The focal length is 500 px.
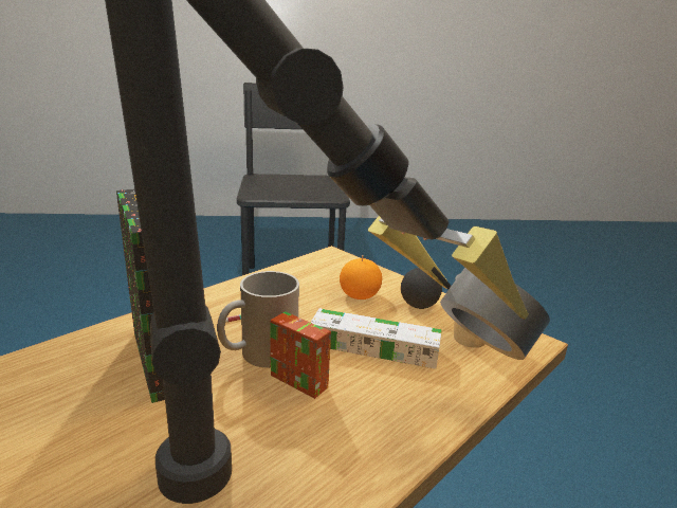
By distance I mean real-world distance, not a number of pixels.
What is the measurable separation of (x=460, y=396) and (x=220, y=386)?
30.0 cm

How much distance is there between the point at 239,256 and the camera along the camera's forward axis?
2536 mm

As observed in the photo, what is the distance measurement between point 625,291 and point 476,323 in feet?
7.081

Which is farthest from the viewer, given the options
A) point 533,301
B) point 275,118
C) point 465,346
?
point 275,118

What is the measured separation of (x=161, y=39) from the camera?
32.4 cm

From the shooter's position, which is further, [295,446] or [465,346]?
[465,346]

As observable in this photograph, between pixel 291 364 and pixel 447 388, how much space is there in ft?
0.666

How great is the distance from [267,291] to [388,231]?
0.242 m

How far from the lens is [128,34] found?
316 millimetres

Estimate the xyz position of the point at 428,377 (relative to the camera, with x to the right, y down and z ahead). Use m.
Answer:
(0.119, 0.163, 0.659)

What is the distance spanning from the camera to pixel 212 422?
46.3 cm

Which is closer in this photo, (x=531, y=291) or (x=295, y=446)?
(x=295, y=446)

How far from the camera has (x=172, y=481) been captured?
1.474ft

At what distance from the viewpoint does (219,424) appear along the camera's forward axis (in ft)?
1.836

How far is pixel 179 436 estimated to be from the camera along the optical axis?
1.468 feet

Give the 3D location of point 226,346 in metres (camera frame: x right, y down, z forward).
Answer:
(-0.144, 0.120, 0.645)

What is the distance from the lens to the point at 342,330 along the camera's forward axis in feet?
2.271
